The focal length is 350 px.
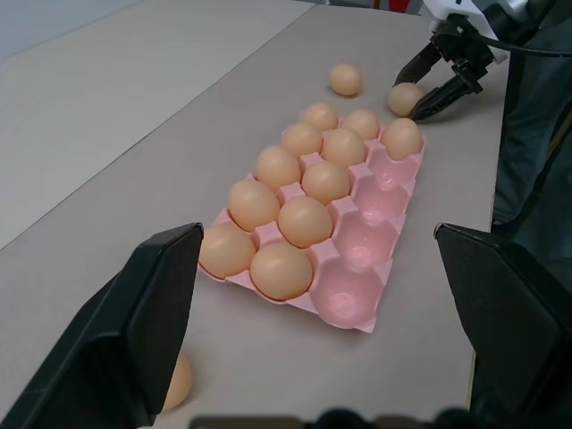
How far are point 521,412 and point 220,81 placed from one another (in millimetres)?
513

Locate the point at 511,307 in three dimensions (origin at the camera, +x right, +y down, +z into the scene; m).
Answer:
(0.045, 0.018, 0.070)

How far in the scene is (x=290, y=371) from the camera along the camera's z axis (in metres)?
0.224

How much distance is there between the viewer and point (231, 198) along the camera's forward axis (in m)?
0.275

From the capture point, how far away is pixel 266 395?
8.43 inches

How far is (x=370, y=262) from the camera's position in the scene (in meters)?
0.271

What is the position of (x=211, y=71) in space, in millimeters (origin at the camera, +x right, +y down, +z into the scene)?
(-113, -218, 527)

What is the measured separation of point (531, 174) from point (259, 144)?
1051 millimetres

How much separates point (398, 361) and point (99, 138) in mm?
392

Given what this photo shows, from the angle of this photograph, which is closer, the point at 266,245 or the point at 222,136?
the point at 266,245

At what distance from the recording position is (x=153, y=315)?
0.068 metres

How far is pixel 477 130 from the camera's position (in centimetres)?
40.0

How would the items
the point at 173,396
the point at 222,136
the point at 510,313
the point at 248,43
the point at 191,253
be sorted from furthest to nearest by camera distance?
the point at 248,43
the point at 222,136
the point at 173,396
the point at 191,253
the point at 510,313

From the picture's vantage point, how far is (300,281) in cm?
23.2

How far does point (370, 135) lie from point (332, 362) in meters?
0.215

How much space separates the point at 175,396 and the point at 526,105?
1.095 metres

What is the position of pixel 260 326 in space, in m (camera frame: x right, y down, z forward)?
(-0.018, 0.077, 0.246)

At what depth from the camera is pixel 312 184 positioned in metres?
0.280

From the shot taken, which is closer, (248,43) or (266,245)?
(266,245)

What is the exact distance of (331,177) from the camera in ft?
0.918

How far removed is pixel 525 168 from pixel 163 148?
3.644ft

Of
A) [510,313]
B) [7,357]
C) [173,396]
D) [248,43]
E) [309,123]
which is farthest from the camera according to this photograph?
[248,43]

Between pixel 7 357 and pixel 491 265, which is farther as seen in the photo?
pixel 7 357
